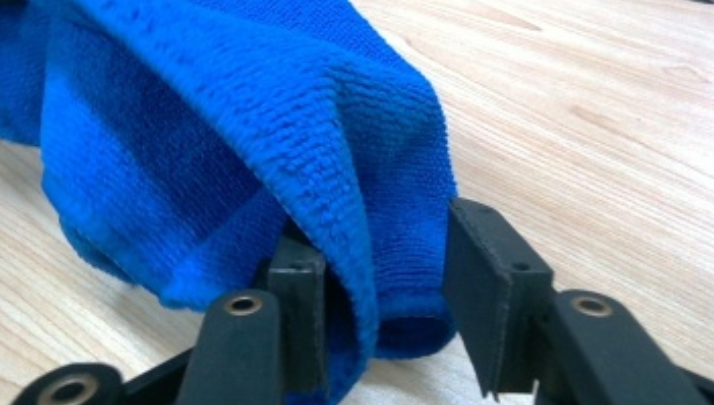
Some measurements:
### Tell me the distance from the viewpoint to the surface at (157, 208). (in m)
It's about 0.12 m away.

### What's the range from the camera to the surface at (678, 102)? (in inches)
It's 8 in away.

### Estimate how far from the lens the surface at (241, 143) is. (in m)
The camera is 0.07 m from the surface at (241, 143).

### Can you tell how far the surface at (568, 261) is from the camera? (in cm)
Around 16 cm.

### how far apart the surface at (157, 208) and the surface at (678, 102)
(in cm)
~23 cm

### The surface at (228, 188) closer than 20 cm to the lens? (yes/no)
yes

